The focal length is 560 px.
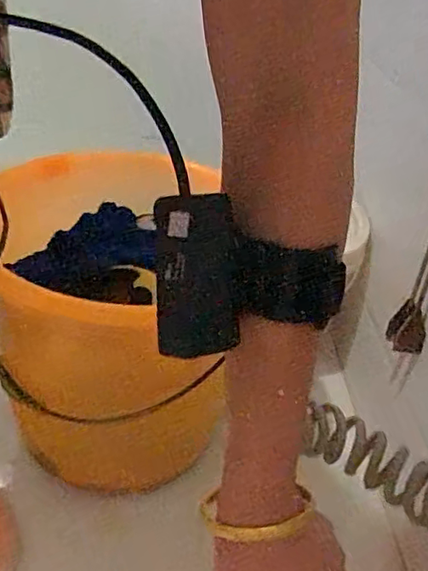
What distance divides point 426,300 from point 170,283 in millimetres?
445

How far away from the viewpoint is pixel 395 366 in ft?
2.194

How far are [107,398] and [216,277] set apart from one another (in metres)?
0.314

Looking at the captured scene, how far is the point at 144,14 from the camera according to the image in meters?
0.810

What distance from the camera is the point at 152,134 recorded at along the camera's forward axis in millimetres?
679

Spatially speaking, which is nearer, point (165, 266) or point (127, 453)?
point (165, 266)

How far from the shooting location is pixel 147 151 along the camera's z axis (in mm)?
681

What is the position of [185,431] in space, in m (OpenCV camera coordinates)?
(-0.029, 0.155, 0.613)

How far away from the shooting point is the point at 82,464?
63.6 cm

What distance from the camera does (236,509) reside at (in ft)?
0.954

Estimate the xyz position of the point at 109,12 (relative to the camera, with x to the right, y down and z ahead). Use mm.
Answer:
(-153, -403, 811)

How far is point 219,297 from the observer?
253mm

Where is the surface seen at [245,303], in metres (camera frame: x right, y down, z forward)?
(0.015, 0.008, 0.258)

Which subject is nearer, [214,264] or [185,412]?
[214,264]

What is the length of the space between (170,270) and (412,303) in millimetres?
464

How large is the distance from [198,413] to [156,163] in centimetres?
29.8

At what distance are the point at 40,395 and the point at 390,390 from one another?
1.305 feet

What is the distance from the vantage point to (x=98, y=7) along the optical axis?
80.9cm

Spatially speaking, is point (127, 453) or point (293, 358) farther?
point (127, 453)

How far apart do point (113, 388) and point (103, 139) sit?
32.0 centimetres

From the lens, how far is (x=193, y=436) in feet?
1.994

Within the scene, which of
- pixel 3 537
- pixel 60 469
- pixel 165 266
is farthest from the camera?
pixel 60 469

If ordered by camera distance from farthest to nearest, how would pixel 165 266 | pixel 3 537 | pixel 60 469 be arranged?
pixel 60 469 > pixel 3 537 > pixel 165 266
